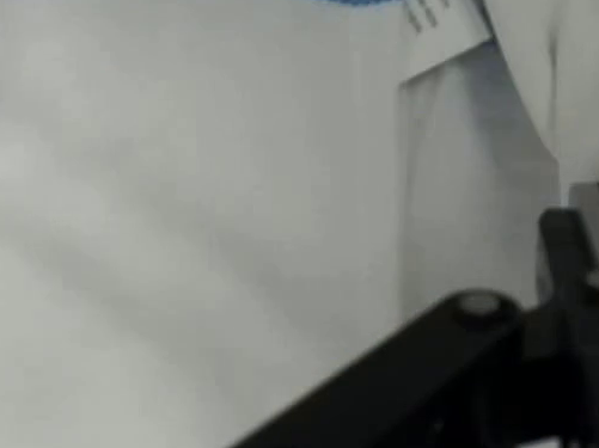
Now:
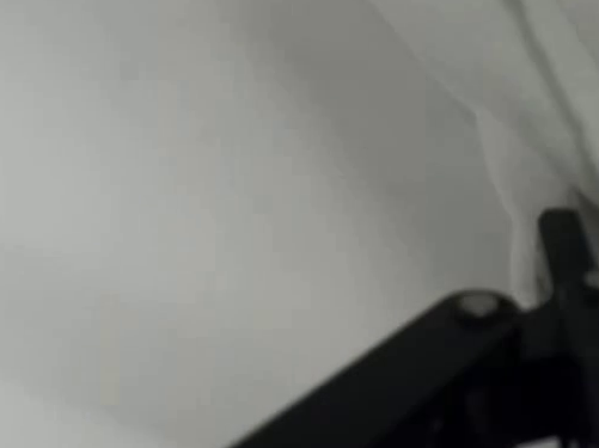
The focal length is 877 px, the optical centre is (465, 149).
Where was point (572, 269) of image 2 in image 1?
on the gripper
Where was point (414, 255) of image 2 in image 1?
out of view
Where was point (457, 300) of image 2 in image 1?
on the gripper
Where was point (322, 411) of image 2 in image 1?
on the gripper
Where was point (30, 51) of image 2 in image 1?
out of view
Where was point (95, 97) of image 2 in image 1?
out of view
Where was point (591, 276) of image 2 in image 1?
on the gripper
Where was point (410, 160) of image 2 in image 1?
out of view
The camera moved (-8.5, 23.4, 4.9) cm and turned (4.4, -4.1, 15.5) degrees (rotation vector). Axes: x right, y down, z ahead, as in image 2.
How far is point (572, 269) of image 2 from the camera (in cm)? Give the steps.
Match in image 1: it moves with the camera, so can't triangulate
Estimated depth ≈ 14.2 cm
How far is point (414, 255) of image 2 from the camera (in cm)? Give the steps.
Match in image 1: out of view, so can't triangulate
Estimated depth ≈ 23.7 cm
